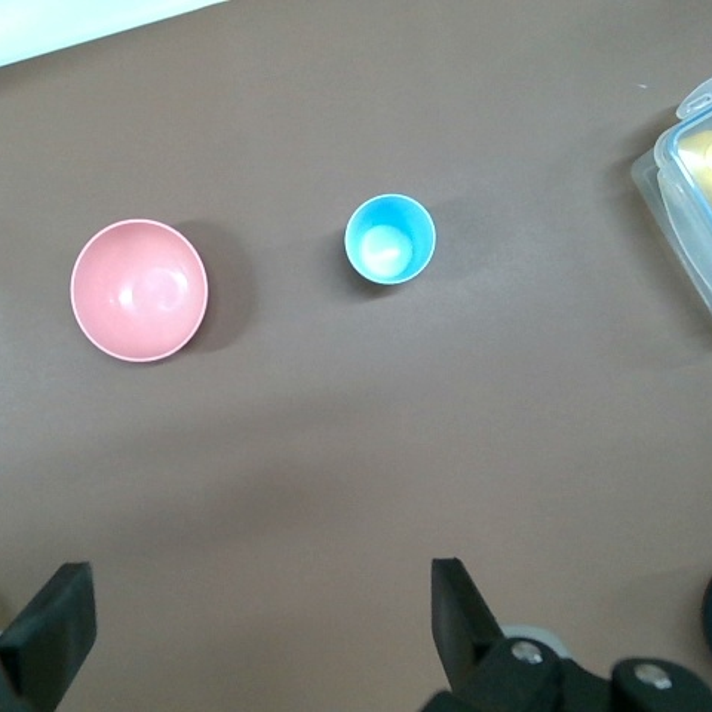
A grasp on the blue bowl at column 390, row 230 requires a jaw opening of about 0.08 meters.
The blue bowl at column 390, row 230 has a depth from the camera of 0.57 meters.
